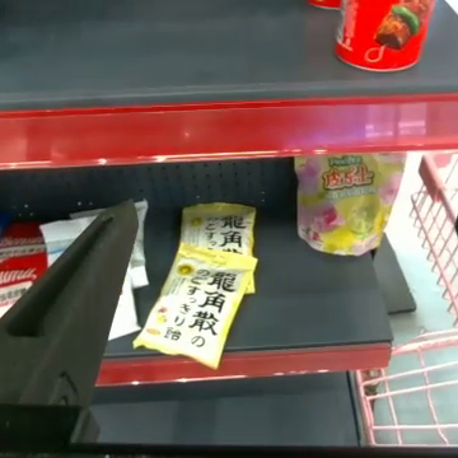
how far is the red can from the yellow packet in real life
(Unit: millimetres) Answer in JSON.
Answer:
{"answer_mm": 454}
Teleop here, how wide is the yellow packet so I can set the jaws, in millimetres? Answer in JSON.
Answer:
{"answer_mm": 120}
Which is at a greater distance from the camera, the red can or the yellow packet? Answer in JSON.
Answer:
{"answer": "yellow packet"}
